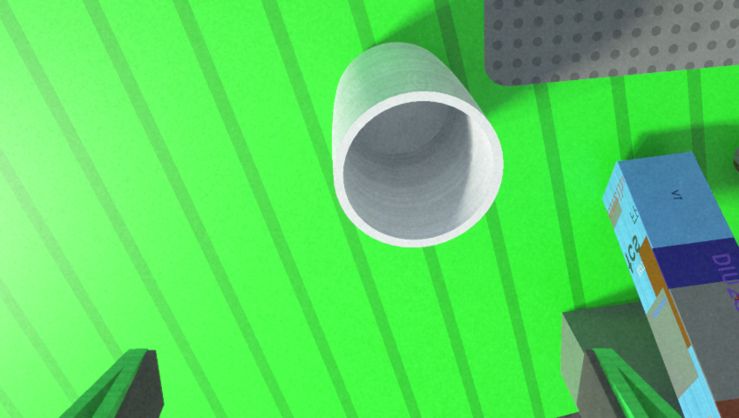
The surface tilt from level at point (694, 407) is 90 degrees.
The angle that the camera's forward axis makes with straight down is 28 degrees.
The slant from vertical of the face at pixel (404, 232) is 0 degrees.
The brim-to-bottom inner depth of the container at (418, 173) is 98 mm.
